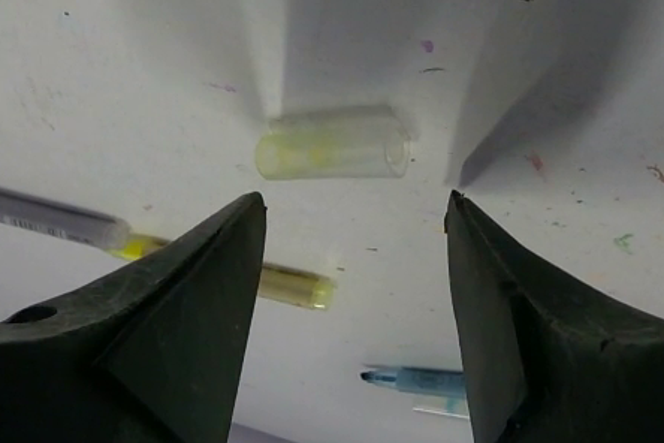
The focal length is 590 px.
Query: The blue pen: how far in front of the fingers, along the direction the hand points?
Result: Close to 0.4 inches.
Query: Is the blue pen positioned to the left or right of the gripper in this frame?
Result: My answer: right.
